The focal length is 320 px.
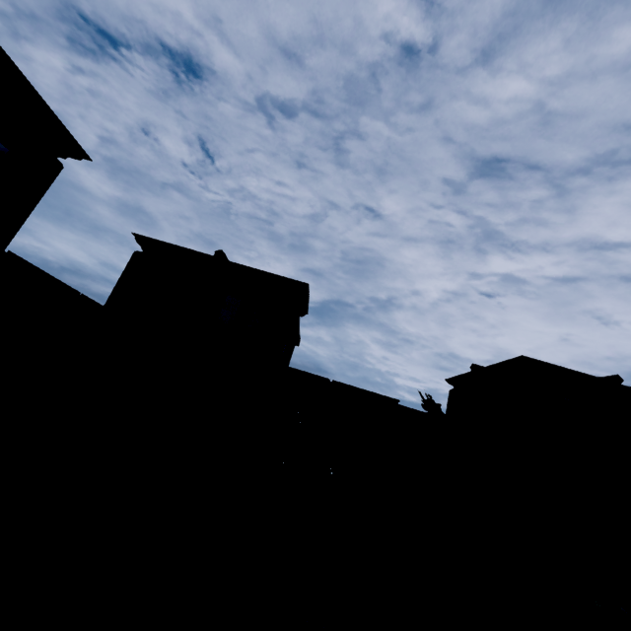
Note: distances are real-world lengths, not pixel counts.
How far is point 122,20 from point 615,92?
386 ft

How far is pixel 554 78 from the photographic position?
77000mm

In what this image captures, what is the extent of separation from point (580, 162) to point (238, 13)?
93.6 m

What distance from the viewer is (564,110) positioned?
7806cm

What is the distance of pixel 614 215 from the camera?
77.4m

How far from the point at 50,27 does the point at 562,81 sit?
121m

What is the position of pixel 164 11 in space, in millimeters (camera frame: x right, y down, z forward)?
(-36876, -74112, 76875)

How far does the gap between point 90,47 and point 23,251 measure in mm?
51415

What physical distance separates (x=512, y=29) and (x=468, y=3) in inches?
482

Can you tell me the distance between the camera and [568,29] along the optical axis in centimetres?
7356

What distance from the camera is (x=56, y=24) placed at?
237 feet

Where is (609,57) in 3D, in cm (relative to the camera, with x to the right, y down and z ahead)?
(6780, -5940, 7269)

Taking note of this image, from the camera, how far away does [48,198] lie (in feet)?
257

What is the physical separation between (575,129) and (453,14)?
41.6 meters

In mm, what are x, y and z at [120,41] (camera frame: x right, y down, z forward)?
(-47292, -66448, 76625)

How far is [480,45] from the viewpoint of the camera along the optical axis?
79062 millimetres

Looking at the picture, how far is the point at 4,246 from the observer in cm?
1200

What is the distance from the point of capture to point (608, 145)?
76.1 metres
